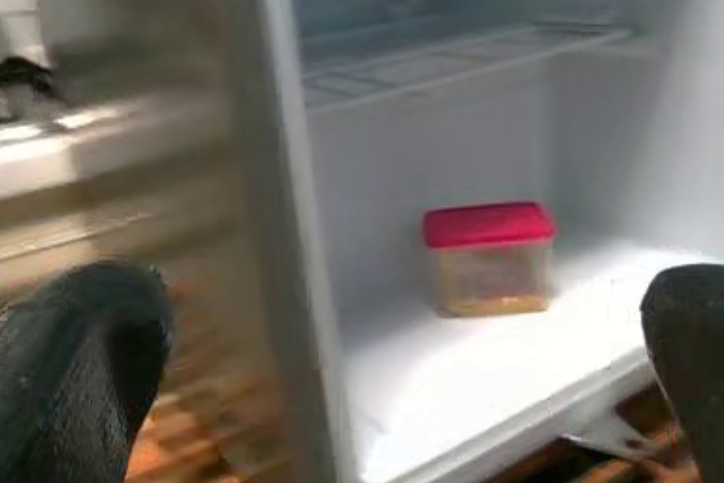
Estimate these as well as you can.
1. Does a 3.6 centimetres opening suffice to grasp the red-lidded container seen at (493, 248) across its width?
Nope
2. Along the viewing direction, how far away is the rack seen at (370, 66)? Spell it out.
Fifty-six centimetres
